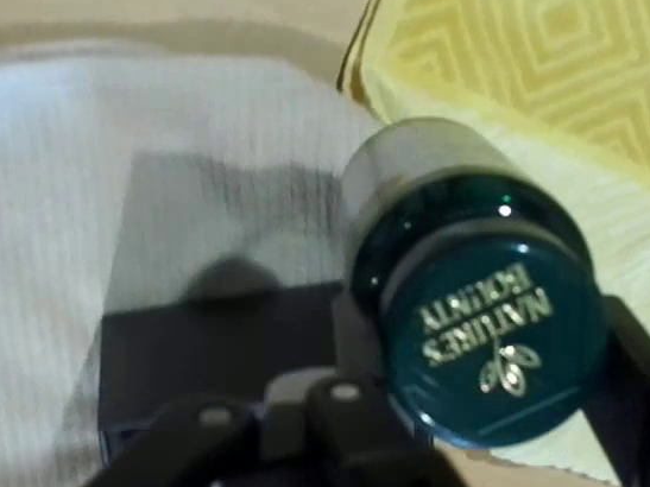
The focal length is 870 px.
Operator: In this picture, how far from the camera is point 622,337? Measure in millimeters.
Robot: Estimated at 149 mm.
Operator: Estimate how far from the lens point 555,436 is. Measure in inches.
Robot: It's 18.8 in away.
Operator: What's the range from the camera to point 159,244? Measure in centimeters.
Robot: 39.7 cm or so.
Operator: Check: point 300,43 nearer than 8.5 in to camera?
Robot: No.
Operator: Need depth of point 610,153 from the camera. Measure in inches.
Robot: It's roughly 17.3 in from the lens.
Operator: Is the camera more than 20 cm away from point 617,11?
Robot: Yes.
